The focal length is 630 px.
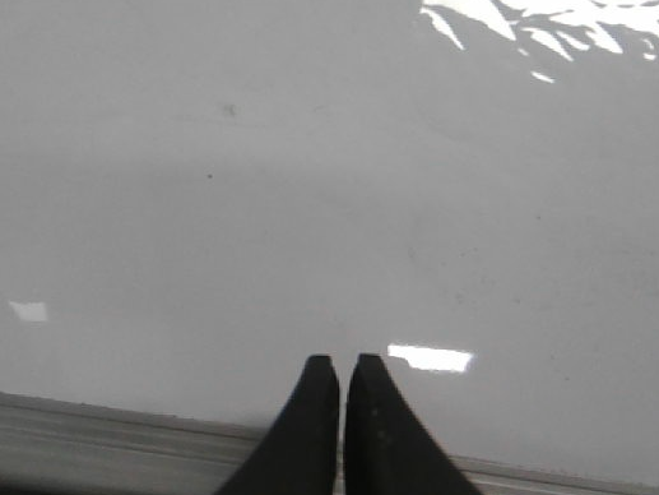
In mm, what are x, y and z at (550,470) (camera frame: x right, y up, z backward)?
(54, -54, -156)

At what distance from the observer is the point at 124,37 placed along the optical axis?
0.555 feet

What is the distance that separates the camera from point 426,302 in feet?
0.526

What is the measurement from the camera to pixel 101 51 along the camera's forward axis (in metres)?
0.169

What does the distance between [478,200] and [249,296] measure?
64mm

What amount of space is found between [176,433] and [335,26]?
0.370ft

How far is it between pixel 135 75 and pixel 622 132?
12.8cm

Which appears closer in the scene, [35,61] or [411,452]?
[411,452]

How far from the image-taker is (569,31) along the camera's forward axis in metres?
0.161

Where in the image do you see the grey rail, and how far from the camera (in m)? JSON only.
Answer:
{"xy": [93, 445], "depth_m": 0.163}

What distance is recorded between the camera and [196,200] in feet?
0.544

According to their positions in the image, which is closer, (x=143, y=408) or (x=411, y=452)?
(x=411, y=452)

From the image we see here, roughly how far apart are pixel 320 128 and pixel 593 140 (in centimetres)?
7.0

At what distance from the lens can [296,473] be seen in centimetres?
7.7

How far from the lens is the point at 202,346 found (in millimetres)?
164

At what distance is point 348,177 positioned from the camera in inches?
6.44

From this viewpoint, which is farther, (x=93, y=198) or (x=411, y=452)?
(x=93, y=198)

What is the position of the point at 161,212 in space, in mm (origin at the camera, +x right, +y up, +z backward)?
(-44, 9, -166)
